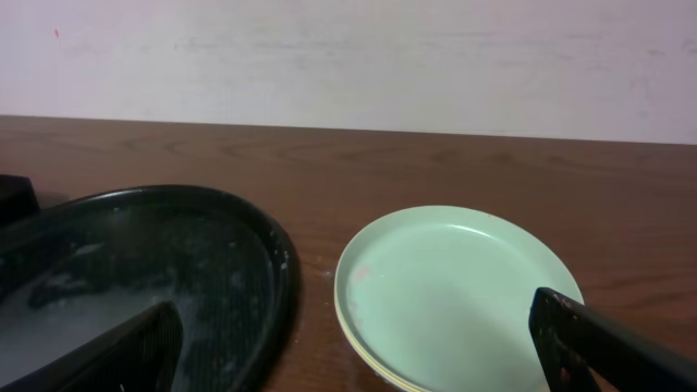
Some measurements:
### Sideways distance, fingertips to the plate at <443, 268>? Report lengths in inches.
3.4 inches right

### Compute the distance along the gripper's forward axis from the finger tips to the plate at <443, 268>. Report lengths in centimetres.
19.1 centimetres

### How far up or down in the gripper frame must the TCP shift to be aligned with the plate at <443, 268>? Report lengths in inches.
4.8 inches down

